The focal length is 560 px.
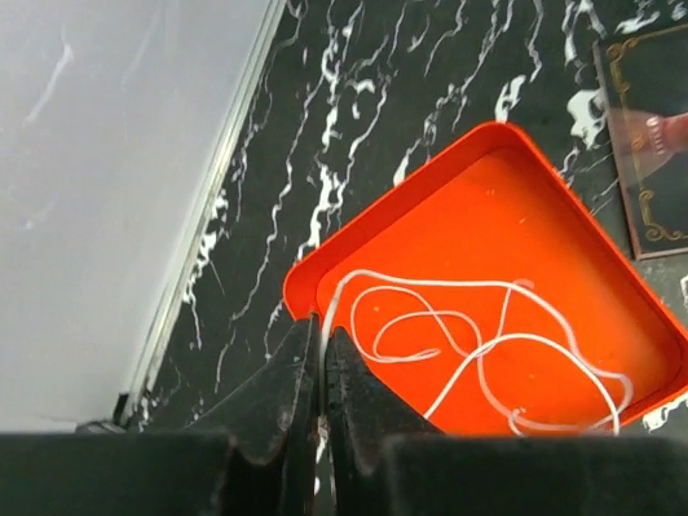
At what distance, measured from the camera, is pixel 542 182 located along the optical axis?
371 millimetres

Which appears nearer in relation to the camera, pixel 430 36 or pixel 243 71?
pixel 430 36

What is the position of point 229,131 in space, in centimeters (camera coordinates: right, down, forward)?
(-9.8, -10.8, 47.5)

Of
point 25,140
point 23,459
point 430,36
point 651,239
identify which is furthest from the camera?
point 430,36

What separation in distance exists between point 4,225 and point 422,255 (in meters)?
0.28

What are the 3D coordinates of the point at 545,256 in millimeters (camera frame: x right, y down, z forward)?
(131, -1, 367)

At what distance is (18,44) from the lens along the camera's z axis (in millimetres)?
330

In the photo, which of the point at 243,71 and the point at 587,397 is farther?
the point at 243,71

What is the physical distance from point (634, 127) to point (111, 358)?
45.1 cm

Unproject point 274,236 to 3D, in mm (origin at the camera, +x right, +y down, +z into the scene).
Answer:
(-55, -17, 446)

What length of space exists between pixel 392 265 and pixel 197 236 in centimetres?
17.7

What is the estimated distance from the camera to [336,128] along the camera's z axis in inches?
17.21

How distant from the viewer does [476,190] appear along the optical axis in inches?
15.30

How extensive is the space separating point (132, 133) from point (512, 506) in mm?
448

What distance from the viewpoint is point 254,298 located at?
1.463ft

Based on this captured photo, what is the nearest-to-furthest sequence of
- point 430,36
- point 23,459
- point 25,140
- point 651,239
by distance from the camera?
point 23,459
point 651,239
point 25,140
point 430,36

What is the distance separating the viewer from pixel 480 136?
349mm

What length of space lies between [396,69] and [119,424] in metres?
0.40

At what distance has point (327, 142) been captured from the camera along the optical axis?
43.9cm

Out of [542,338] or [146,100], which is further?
[146,100]

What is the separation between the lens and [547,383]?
0.36 m

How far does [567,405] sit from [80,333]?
1.223 ft

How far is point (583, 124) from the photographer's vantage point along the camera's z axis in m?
0.37
